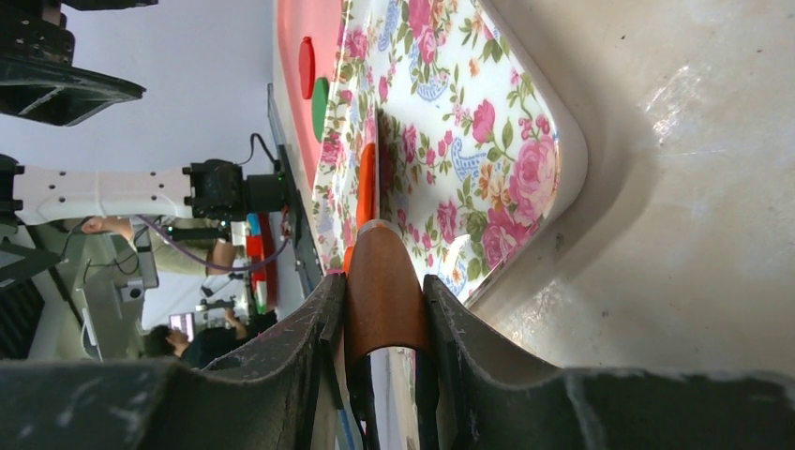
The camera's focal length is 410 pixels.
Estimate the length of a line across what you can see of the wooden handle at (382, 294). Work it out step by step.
True size ≈ 2.3 cm
Edge pixels: (346, 298), (421, 291)
Size in pixels = √((421 - 346)² + (298 - 291)²) = 75 px
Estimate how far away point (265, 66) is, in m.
0.823
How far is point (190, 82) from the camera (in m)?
0.796
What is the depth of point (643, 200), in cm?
10.1
